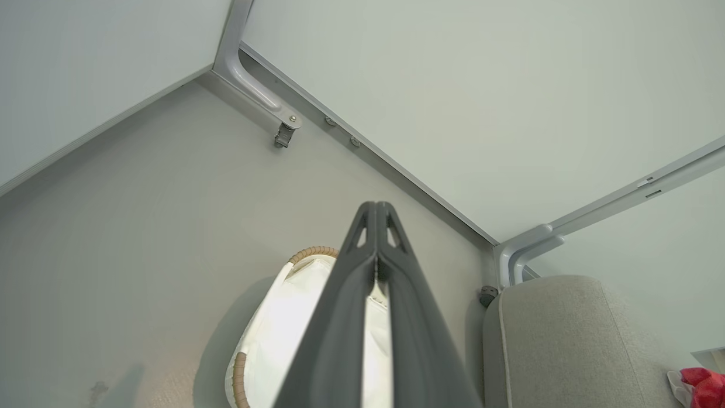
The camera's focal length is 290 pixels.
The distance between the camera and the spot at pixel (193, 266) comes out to 18 inches.
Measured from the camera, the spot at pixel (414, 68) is 24 inches away.
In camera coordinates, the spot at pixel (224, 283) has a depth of 18 inches.
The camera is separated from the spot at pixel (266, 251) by 21 inches.
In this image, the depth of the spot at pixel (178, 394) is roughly 15 inches.
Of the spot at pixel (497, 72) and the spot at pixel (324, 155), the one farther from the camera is the spot at pixel (324, 155).
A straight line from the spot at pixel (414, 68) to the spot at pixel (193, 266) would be 22 inches long.
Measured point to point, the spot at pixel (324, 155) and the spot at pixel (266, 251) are 12 inches apart.
